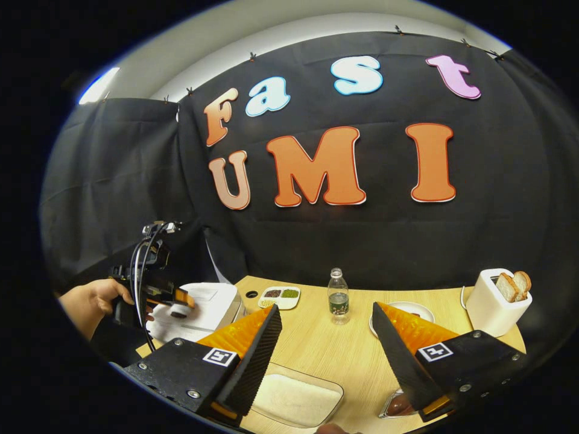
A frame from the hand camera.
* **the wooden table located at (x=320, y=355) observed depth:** 40 cm
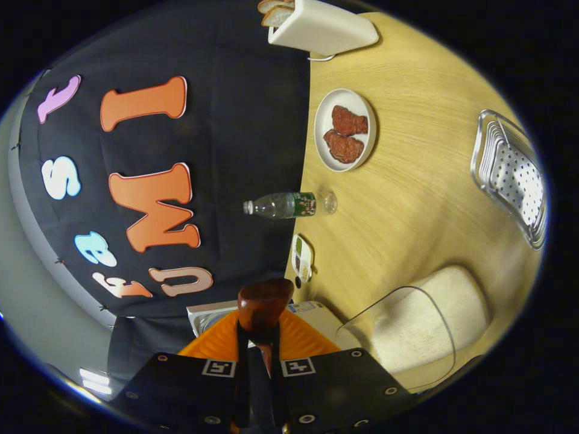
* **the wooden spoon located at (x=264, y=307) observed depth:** 9 cm
